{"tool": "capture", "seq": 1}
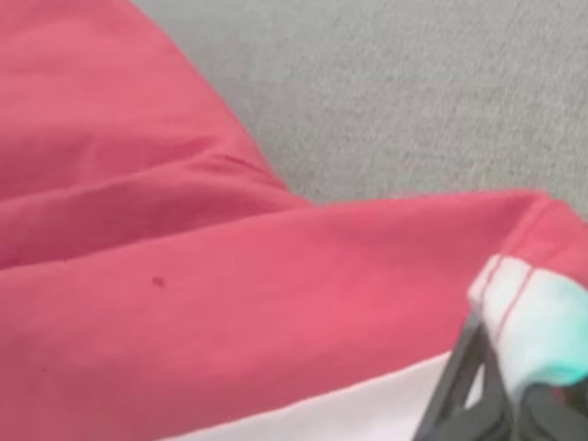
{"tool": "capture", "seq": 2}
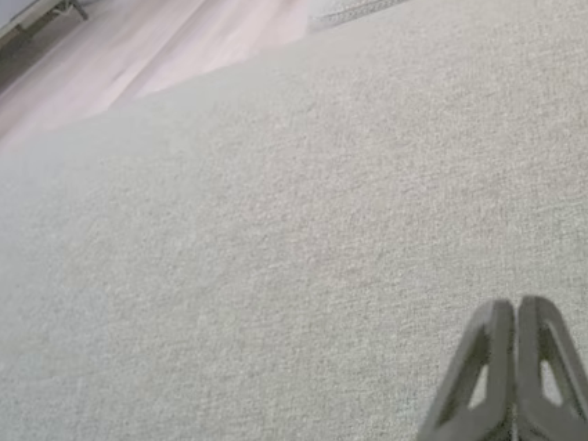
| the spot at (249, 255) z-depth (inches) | 12 |
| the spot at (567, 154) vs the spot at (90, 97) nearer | spot at (567, 154) |
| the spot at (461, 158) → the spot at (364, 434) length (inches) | 5 |
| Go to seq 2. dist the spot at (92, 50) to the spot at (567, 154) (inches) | 105 |
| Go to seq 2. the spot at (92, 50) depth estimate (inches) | 108 |
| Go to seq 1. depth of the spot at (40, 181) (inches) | 8 |
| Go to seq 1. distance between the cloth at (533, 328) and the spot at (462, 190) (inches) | 4 |
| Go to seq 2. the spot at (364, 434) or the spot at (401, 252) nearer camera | spot at (364, 434) |
